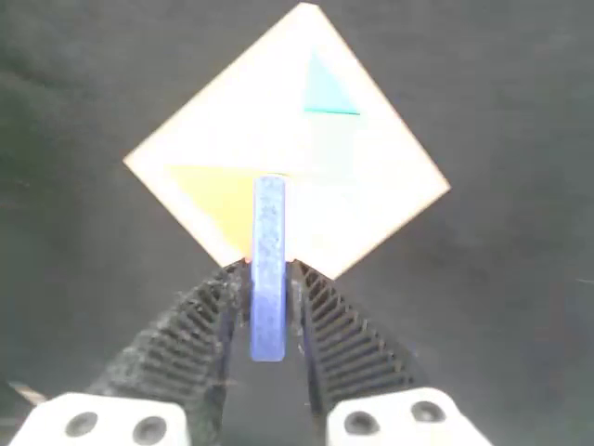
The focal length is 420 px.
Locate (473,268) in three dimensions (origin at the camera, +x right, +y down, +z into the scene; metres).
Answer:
(0.112, 0.032, 0.260)

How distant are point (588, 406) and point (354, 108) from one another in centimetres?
27.1

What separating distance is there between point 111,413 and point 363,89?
0.20 meters

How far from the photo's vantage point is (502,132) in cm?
24.0

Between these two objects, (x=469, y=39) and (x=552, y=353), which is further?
(x=552, y=353)

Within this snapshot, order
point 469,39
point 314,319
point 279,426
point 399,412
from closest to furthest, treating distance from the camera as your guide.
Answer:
1. point 399,412
2. point 314,319
3. point 469,39
4. point 279,426

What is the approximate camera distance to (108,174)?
225mm

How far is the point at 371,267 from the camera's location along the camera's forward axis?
0.25m

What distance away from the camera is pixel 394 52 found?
225mm

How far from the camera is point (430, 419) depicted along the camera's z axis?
77mm

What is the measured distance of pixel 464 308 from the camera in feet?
0.87

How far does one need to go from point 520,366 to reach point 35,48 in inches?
13.35

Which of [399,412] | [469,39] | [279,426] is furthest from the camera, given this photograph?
[279,426]

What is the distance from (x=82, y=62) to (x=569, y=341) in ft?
1.10

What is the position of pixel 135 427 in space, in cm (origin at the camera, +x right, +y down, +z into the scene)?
(-2.6, 3.5, 7.1)

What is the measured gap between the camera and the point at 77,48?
0.21m

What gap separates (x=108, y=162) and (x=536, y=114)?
238 mm

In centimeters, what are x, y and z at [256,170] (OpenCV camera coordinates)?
(-1.9, -2.5, 23.1)

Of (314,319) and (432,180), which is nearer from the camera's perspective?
(314,319)

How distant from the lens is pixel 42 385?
0.825 ft

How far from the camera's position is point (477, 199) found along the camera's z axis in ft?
0.82

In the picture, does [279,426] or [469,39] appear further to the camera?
[279,426]

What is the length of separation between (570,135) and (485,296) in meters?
0.11
